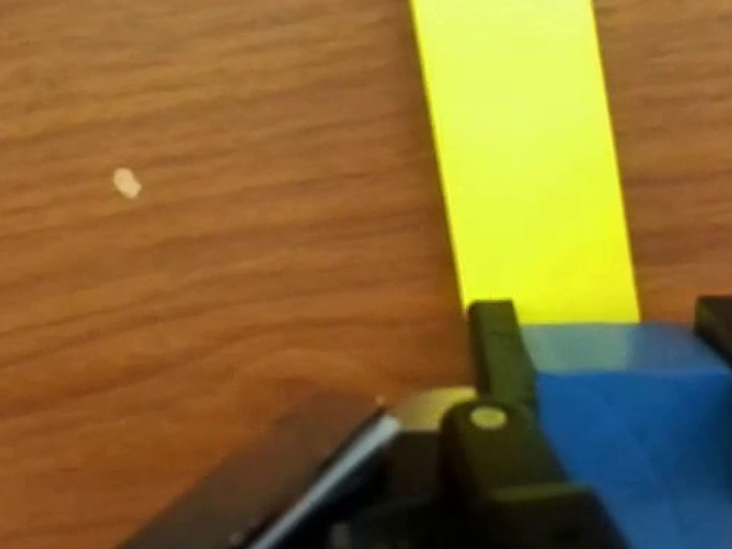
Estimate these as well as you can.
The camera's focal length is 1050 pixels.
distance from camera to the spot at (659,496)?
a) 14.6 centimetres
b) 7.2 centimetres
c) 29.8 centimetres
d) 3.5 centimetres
a)
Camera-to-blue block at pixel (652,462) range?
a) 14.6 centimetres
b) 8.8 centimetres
a)
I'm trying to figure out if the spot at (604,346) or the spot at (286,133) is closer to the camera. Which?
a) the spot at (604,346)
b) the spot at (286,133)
a)
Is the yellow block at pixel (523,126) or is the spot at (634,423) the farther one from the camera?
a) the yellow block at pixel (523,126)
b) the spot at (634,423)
a)
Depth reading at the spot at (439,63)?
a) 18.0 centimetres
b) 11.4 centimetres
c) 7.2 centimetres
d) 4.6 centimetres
a)
